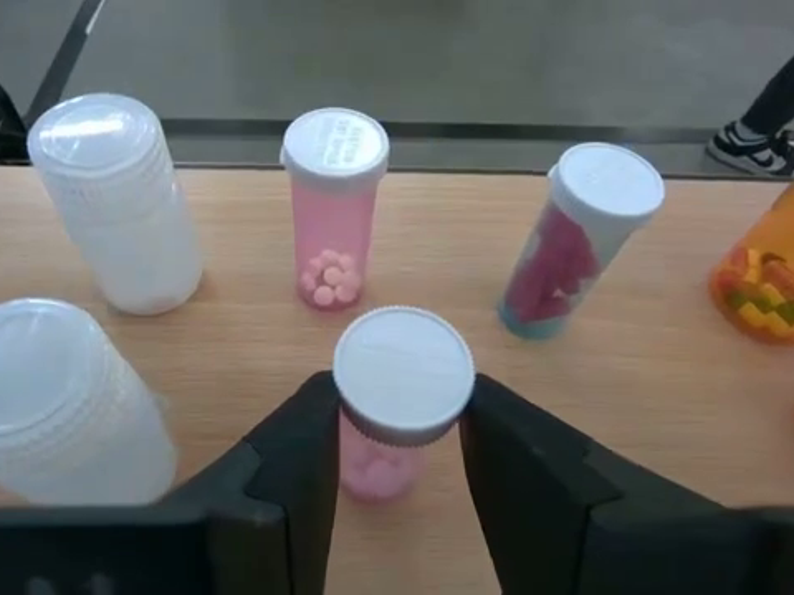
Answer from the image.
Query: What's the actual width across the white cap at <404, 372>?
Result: 25 mm, roughly.
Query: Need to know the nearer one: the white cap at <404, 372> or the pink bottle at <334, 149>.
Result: Going with the white cap.
